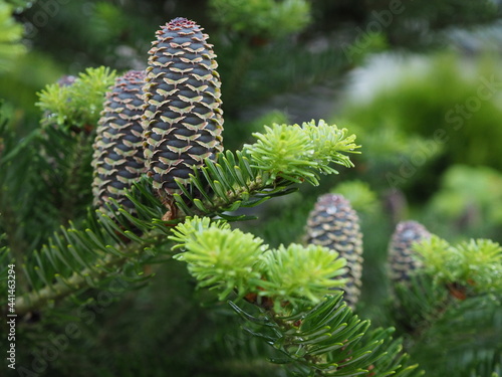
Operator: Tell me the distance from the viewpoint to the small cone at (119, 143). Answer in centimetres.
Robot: 31.1
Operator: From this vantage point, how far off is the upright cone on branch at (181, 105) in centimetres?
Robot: 29.1
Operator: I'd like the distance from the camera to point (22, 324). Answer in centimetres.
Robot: 34.6
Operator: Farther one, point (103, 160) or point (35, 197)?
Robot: point (35, 197)
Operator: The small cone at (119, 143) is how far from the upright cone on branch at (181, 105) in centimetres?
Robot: 3.4
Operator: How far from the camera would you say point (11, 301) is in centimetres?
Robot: 33.6
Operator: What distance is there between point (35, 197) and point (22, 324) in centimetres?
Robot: 5.9
